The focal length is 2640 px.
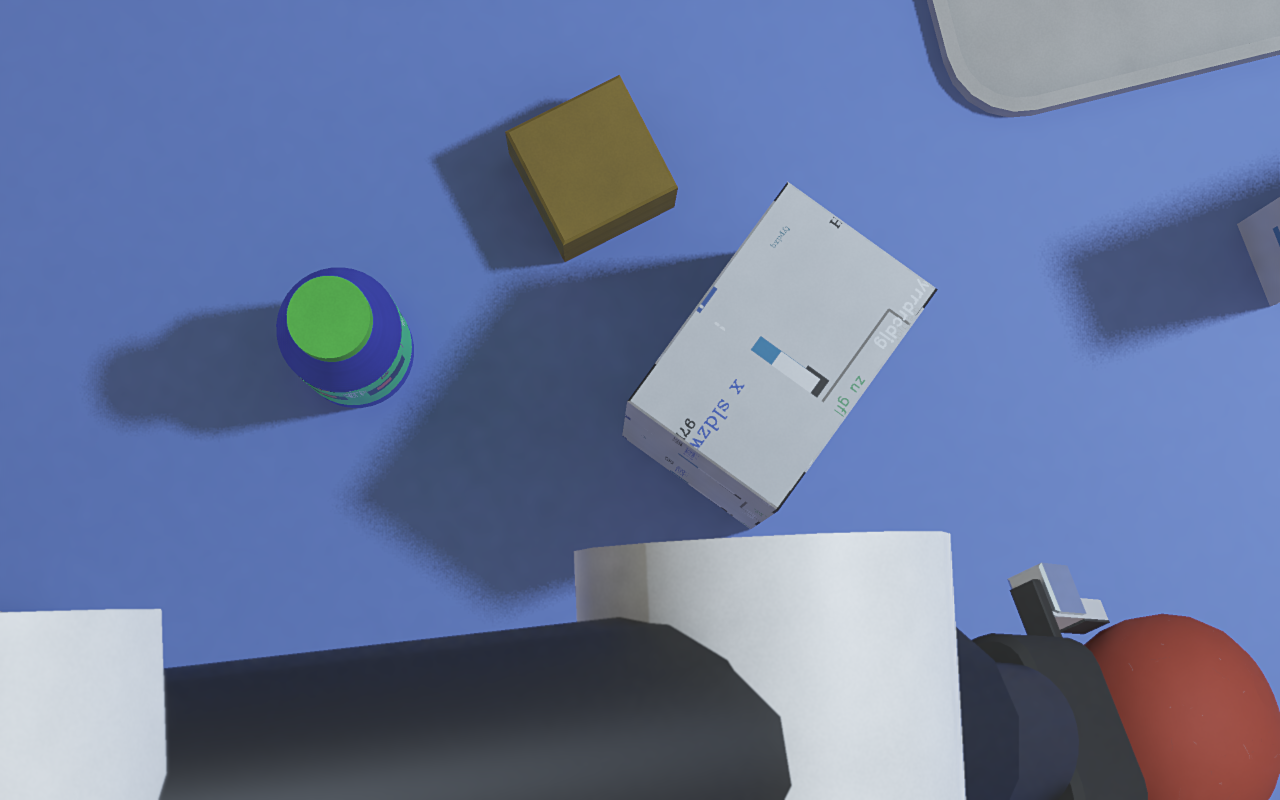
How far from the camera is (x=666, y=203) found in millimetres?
1050

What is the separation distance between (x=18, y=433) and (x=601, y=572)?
473 millimetres

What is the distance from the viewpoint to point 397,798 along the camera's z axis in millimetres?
552

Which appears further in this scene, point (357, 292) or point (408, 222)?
point (408, 222)

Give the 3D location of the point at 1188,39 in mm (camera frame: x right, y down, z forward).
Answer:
(225, -148, 1080)

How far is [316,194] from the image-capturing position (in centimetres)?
107.1

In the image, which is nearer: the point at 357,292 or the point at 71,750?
the point at 71,750

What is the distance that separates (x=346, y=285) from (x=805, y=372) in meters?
0.172

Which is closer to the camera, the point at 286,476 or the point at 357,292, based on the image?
the point at 357,292

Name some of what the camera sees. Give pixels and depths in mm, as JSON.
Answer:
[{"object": "box", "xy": [774, 357], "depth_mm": 905}]

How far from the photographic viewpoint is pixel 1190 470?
1067 mm

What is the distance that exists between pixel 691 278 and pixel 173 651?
0.841ft

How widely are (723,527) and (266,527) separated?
0.184 m

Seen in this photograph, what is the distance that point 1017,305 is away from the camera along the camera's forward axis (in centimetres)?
107.2

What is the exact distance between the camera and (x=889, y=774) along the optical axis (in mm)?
634

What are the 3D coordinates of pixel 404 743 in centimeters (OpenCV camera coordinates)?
(-5.0, 7.3, 56.0)

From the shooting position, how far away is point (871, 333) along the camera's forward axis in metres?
0.907

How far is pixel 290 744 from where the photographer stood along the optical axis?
1.781 ft
